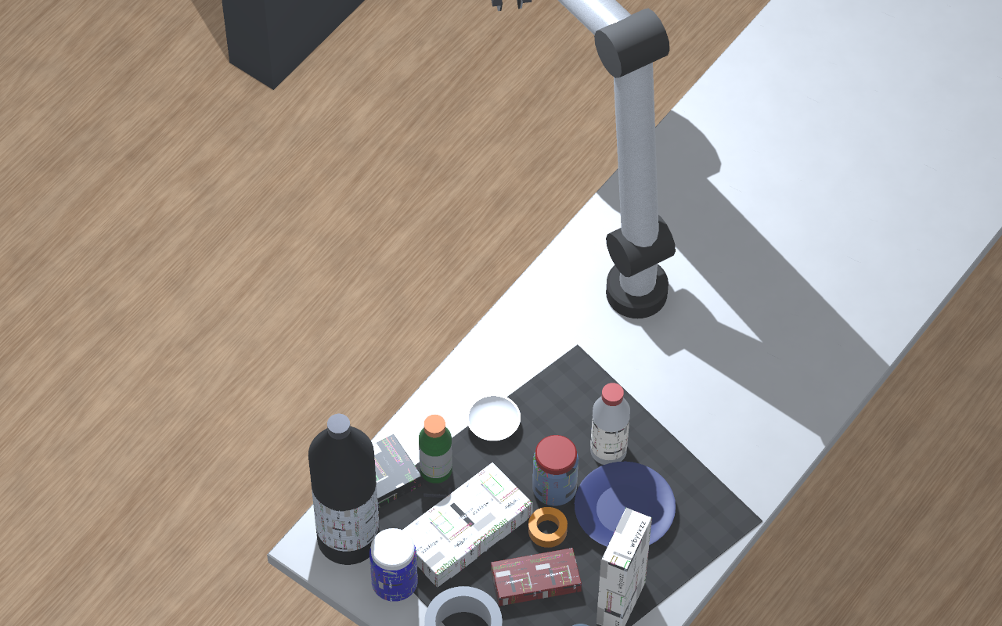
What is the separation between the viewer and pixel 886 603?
4571 millimetres

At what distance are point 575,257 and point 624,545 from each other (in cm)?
62.4

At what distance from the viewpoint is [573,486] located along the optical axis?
3.868m

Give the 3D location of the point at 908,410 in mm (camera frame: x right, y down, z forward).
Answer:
(706, 169, 4776)

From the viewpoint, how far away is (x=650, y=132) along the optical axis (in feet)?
12.418

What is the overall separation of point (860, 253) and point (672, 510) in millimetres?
542

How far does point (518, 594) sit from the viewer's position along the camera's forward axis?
3.791 m

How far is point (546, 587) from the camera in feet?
12.457

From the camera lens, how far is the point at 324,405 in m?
4.776

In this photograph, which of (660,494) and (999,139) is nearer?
(660,494)

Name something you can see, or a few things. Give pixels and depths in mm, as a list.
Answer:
- bottle (344, 491): 3670 mm

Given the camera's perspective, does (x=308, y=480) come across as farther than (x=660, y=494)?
Yes

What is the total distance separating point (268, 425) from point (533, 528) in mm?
1010

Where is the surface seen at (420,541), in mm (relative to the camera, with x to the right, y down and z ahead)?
(-111, 316, 3820)

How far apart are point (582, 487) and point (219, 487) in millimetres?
990

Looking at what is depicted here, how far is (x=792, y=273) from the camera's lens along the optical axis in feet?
13.506

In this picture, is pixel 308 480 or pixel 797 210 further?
pixel 308 480

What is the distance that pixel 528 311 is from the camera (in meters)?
4.078
